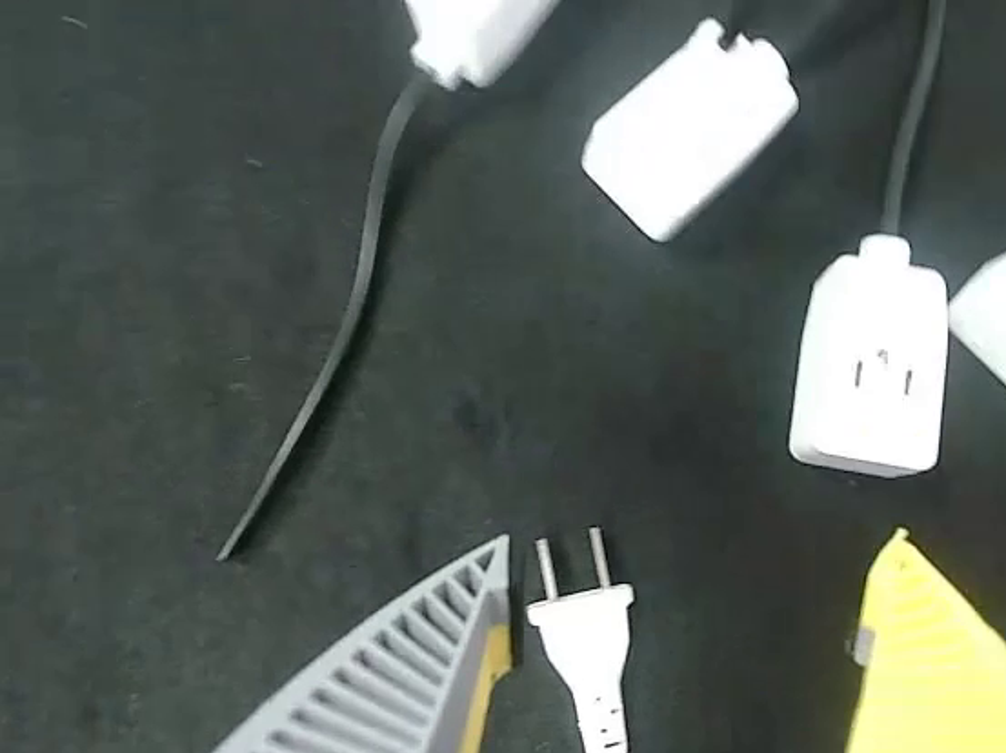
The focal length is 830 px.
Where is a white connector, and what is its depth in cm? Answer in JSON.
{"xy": [584, 626], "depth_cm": 18.8}
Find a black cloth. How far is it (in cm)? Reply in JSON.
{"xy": [564, 373], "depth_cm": 20.7}
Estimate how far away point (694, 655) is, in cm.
19.9
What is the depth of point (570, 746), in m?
0.194
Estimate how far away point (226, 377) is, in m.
0.202
